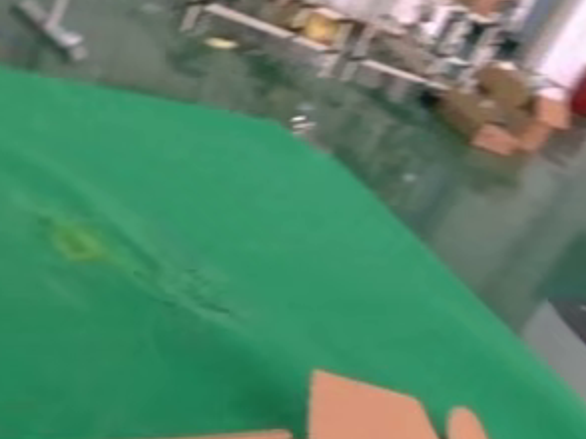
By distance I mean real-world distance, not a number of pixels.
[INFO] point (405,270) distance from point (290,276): 165 millimeters
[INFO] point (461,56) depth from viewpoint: 5463 millimeters
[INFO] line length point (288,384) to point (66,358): 147 millimeters
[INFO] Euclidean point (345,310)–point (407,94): 4647 millimeters
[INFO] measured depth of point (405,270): 765 millimeters
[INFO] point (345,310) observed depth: 639 millimeters
